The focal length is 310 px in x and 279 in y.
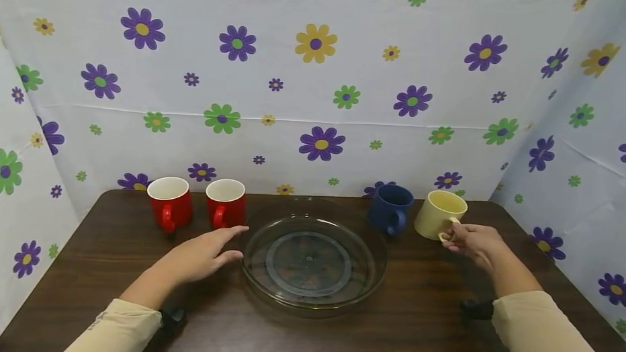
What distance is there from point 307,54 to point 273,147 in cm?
22.0

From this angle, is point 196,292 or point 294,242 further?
point 294,242

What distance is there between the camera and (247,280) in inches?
21.66

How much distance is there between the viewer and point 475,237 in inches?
22.81

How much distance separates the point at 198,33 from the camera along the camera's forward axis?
528 millimetres

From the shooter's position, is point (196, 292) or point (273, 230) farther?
point (273, 230)

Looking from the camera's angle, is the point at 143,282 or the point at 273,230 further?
the point at 273,230

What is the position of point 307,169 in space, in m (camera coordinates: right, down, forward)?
(-0.014, -0.017, 0.728)

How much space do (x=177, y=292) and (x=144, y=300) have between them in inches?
5.61

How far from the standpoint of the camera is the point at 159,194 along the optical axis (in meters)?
0.589

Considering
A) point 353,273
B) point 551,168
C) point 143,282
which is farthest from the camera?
point 551,168

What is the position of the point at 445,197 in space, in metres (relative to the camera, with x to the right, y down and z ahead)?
(0.279, 0.053, 0.683)

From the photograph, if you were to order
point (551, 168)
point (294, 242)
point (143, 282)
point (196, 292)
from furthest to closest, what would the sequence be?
point (551, 168) > point (294, 242) > point (196, 292) > point (143, 282)

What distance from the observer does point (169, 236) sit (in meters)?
0.625

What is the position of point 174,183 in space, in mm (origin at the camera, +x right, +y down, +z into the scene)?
(-280, 16, 610)

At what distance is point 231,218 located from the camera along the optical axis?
1.982 ft

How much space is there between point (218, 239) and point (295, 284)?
0.171 meters

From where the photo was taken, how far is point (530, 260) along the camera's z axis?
27.76 inches

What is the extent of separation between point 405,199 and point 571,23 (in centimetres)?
44.1

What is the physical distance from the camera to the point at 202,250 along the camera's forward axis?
467 mm

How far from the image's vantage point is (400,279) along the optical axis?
60.2cm

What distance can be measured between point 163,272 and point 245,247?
0.200 metres

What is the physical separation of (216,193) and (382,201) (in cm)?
34.3
